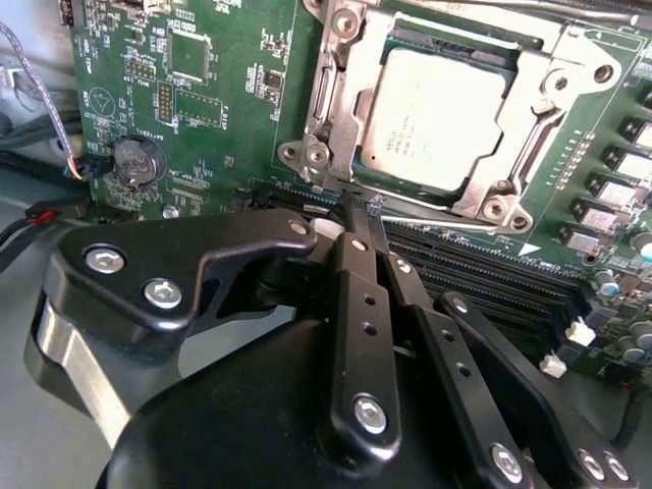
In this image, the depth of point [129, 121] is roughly 17.3cm.
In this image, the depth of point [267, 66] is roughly 14.7cm.
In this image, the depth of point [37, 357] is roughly 7.9cm.
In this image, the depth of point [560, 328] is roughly 16.3cm.
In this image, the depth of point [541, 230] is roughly 15.6cm.
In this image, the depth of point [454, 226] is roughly 15.9cm.
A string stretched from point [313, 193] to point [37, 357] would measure 11.3cm.
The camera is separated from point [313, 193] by 16.9cm.
